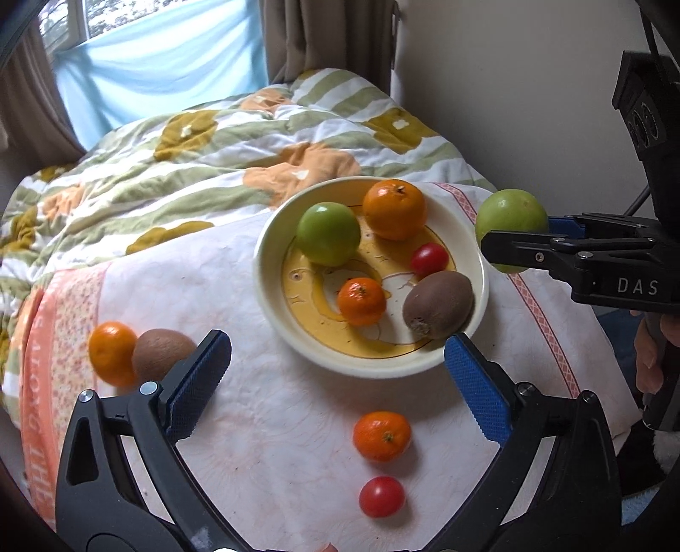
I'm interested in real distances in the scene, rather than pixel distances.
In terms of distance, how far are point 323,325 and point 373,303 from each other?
0.046m

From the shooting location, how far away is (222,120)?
0.649 m

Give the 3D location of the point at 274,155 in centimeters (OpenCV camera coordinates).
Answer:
(-16.8, -27.3, 63.0)

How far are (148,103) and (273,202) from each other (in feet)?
3.638

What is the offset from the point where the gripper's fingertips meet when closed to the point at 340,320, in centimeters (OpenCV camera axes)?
(0.2, 1.3, 7.2)

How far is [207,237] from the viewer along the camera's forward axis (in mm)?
261

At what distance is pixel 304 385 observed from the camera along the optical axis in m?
0.177

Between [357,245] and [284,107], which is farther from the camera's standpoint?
[284,107]

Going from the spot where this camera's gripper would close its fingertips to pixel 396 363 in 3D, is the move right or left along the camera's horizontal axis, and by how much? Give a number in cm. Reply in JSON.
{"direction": "right", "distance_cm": 4.1}

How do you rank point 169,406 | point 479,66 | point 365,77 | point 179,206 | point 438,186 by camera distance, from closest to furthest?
point 169,406 → point 438,186 → point 179,206 → point 479,66 → point 365,77

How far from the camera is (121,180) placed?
58.5cm

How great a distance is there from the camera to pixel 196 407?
2.68 inches

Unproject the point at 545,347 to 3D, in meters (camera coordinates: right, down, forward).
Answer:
(0.205, 0.087, 0.187)

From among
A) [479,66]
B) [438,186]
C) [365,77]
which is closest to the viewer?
[438,186]

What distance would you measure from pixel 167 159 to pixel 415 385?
2.770ft

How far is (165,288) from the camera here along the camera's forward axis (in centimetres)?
21.7

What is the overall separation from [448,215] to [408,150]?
0.490 m

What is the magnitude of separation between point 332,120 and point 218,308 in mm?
641

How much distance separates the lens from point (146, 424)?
45 millimetres

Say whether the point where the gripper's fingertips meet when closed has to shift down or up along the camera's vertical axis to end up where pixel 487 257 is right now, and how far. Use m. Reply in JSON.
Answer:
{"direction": "up", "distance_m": 0.036}

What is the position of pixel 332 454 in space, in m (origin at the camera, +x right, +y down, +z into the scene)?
(-0.004, 0.137, 0.147)

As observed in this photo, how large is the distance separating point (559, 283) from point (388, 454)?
0.236m

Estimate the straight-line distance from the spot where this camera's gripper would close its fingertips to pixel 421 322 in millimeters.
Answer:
71

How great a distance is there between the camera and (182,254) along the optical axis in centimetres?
24.3

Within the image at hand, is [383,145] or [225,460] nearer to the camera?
[225,460]

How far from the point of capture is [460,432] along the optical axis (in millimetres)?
153

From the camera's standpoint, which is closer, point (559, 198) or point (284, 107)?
point (559, 198)
